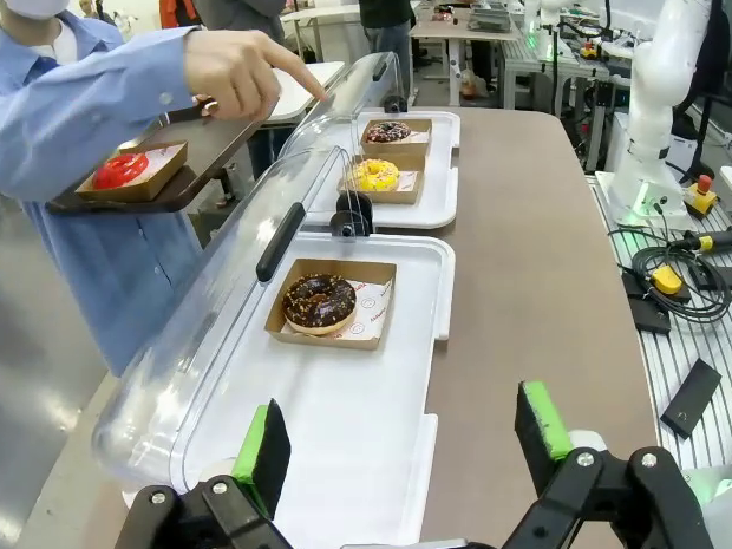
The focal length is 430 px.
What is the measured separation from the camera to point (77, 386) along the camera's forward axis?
62.62 inches

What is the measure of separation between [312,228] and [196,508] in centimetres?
59.2

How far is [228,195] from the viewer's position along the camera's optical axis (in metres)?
1.691

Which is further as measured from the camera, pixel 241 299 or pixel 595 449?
pixel 241 299

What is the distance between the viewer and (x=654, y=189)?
0.812 m

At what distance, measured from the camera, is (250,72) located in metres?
0.329

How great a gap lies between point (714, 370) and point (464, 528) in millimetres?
537

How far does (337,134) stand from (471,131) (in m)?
0.481

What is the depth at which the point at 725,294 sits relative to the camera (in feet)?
2.107

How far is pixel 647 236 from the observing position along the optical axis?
0.813 metres

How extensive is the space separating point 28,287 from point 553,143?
9.621 ft

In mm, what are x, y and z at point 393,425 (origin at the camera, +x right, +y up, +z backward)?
(29, -155, -421)

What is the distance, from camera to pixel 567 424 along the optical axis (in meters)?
0.403

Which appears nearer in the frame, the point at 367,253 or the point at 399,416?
the point at 399,416

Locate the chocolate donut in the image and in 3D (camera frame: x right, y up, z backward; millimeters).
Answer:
(320, 300), at (-56, -32, -528)

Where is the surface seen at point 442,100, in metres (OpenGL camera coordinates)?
(0.621, 1.412, -3.258)

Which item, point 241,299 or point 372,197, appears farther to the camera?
point 372,197

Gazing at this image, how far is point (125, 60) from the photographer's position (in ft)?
0.991
